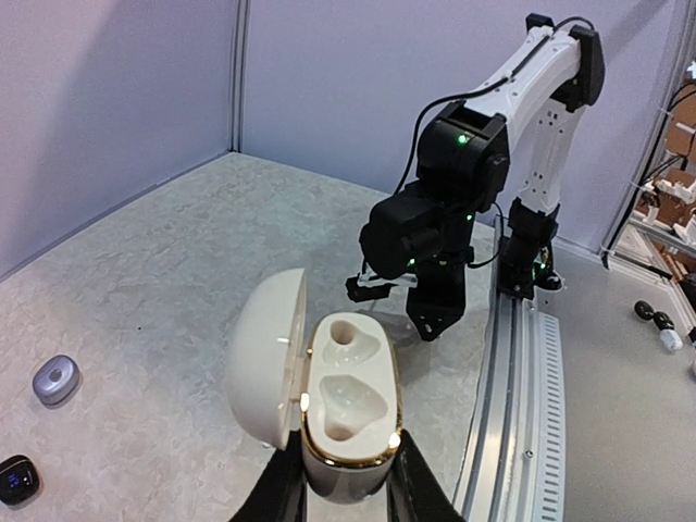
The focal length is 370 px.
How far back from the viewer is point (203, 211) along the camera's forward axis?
675 mm

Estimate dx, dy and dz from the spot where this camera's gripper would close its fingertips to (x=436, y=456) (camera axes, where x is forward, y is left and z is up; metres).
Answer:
(0.247, -0.095, -0.156)

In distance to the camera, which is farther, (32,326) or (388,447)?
(32,326)

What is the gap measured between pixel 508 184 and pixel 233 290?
65.3 cm

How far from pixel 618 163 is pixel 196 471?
3.050 ft

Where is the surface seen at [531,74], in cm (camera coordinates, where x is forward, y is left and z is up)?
(31.4, -19.0, 18.5)

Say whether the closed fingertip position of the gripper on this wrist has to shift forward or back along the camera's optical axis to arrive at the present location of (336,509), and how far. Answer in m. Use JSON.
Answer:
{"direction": "forward", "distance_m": 0.191}

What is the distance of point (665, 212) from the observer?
974mm

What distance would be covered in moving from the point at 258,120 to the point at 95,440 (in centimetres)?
87.8

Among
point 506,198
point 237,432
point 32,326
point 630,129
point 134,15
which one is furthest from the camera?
point 506,198

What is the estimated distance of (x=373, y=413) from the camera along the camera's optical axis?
7.9 centimetres

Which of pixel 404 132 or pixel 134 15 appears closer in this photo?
pixel 134 15

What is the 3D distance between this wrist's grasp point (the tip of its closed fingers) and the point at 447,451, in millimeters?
314

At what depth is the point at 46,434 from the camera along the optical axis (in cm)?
27.1

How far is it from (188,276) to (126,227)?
0.203 m

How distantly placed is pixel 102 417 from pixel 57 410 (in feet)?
0.198

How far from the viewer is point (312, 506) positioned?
283mm

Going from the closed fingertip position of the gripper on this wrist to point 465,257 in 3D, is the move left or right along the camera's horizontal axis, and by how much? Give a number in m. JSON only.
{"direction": "right", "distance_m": 0.131}

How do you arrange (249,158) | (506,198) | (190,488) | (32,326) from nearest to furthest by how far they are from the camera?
1. (190,488)
2. (32,326)
3. (506,198)
4. (249,158)

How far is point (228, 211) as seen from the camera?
0.688 m

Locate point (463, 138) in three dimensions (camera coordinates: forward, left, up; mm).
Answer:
(304, -105, 103)

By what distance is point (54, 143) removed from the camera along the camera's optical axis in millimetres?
485

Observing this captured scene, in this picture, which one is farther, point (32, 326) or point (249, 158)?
point (249, 158)

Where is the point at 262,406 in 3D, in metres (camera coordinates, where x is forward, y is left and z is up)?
(0.074, 0.018, -0.032)

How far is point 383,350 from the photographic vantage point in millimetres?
92

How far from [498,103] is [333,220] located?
17.34 inches

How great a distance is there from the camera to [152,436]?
0.309 metres
